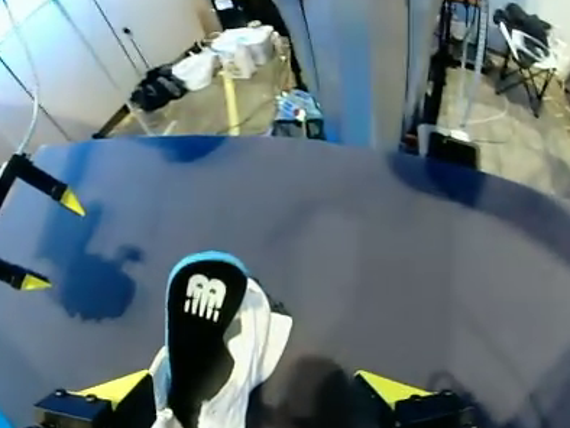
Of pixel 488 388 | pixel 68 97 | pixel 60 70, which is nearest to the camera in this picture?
pixel 488 388

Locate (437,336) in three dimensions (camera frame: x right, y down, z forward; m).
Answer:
(0.171, 0.126, 0.286)

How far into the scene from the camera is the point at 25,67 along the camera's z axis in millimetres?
1266

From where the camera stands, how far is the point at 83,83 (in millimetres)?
1722

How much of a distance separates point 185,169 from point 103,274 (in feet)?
0.721

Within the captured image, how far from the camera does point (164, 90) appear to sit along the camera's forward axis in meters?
2.075

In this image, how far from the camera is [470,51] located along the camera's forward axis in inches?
68.24

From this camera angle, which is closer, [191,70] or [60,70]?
[60,70]

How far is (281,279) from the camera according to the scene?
35.6 cm

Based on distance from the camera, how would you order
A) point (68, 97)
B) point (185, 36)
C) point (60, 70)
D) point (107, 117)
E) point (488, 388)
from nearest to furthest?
point (488, 388) → point (60, 70) → point (68, 97) → point (107, 117) → point (185, 36)

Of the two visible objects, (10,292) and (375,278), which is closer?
(375,278)

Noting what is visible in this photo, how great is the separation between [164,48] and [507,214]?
2.710 metres

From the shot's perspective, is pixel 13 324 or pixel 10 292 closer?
pixel 13 324

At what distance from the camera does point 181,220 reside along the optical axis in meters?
0.436

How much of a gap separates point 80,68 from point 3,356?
207.5cm

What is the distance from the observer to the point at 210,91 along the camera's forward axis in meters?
2.103

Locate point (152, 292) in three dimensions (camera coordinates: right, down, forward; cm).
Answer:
(-17.9, 10.4, 37.7)

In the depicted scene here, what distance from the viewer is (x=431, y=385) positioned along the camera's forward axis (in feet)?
0.848

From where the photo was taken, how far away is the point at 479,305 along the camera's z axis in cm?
29.4

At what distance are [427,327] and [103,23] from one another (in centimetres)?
255.5

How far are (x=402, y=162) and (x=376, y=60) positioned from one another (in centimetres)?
31.0

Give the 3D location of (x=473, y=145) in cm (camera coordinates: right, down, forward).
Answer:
(67.2, -26.7, 92.5)

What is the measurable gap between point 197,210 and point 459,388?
0.417 meters
